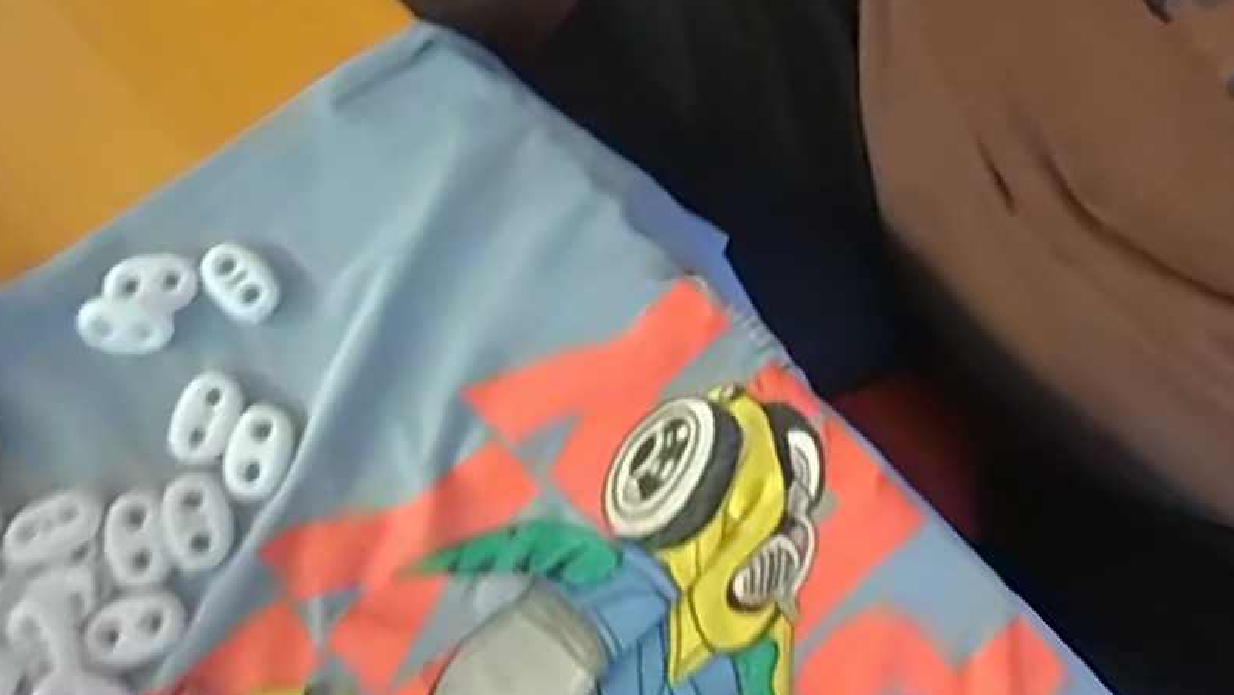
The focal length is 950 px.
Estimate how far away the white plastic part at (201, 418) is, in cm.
23.4
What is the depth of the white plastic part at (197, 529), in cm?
22.5
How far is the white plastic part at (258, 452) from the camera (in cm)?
23.1
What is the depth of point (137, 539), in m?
0.223
